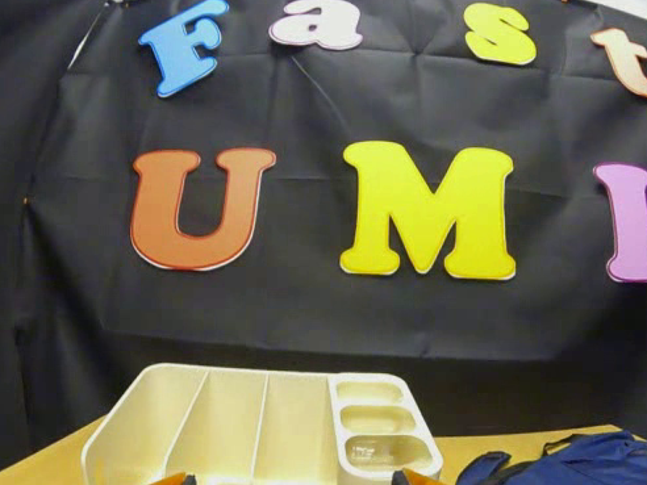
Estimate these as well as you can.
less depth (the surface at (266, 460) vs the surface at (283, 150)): The surface at (266, 460).
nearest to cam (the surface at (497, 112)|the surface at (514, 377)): The surface at (514, 377).
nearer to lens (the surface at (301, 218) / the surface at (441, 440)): The surface at (441, 440).
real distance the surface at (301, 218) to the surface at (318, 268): 11.8 cm.
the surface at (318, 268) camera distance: 80.8 cm.
